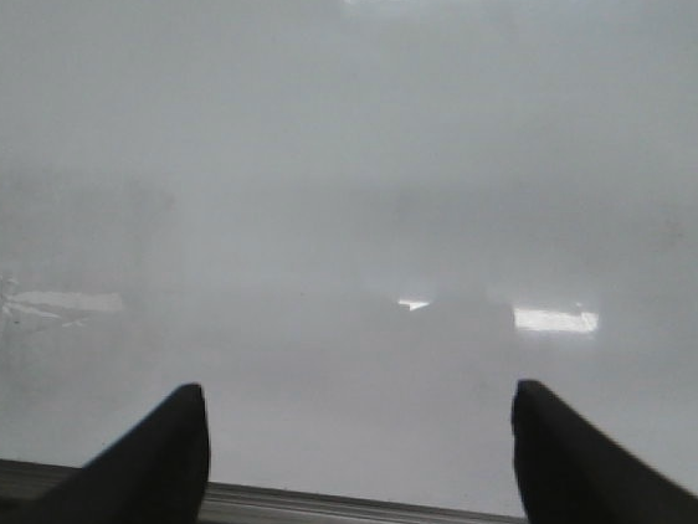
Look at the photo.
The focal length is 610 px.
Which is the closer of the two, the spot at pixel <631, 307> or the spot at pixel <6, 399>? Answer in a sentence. That would be the spot at pixel <631, 307>.
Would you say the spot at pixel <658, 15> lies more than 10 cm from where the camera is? yes
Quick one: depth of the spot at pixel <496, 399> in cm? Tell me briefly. Close to 27.0 cm.
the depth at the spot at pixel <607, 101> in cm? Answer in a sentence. The camera is 26.3 cm from the spot at pixel <607, 101>.
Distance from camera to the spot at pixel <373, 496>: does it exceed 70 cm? no
